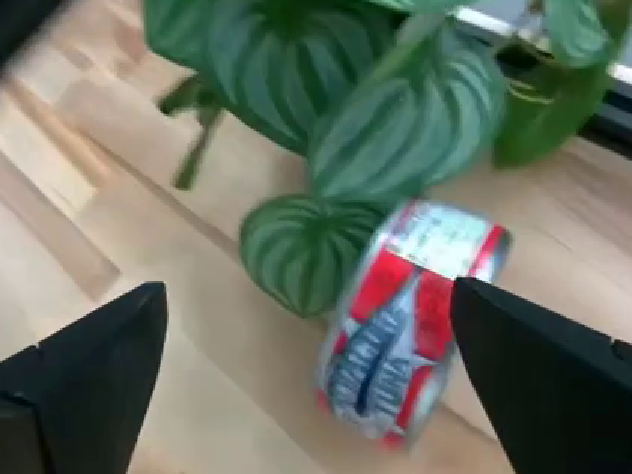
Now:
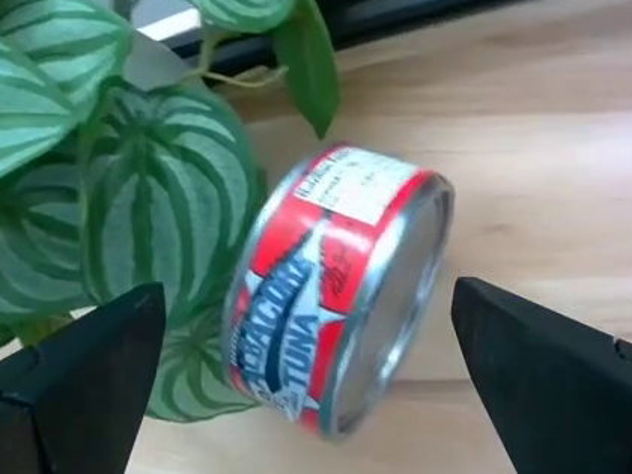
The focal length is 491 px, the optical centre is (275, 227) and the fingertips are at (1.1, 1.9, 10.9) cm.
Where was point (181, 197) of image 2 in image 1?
[423, 119]
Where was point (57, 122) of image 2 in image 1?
out of view
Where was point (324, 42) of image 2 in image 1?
[583, 110]
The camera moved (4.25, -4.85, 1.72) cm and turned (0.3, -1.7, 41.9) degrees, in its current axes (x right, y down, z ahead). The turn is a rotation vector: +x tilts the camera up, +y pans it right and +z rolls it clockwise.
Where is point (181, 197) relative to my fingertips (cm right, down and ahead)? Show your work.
Match in image 1: (423, 119)
Lens distortion: small
With the camera's turn undone = (423, 119) rotated by (-0.3, 1.7, -41.9) degrees = (327, 44)
Parallax in y = 44 - 197 = -153 px
Pixels from centre = 44 - 227 = -183 px
Depth = (focal length * move down - pixels from centre * move ahead) / parallax = (491 * (-4.85) - (-183) * 1.72) / (-153) = (-2381.35 - (-314.76)) / (-153) = -2066.59 / (-153) = 13.5 cm
Right of the camera = (x - centre x) * depth / focal length = (181 - 275) * 13.5 / 491 = -2.6 cm
Down from the camera = (y - centre y) * depth / focal length = (197 - 227) * 13.5 / 491 = -0.8 cm
From the fingertips = (right, down, depth) - fingertips = (-2.6, -0.8, 13.5) - (1.1, 1.9, 10.9) = (-3.7, -2.7, 2.6) cm
Between the fingers? no
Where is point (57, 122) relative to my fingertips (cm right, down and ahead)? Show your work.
Match in image 1: out of view, so can't triangulate
Estimated depth ≈ 11.9 cm
Right of the camera = (x - centre x) * depth / focal length = (57 - 275) * 11.9 / 491 = -5.3 cm
Down from the camera = (y - centre y) * depth / focal length = (122 - 227) * 11.9 / 491 = -2.5 cm
From the fingertips = (right, down, depth) - fingertips = (-5.3, -2.5, 11.9) - (1.1, 1.9, 10.9) = (-6.4, -4.4, 1.0) cm
Between the fingers? no
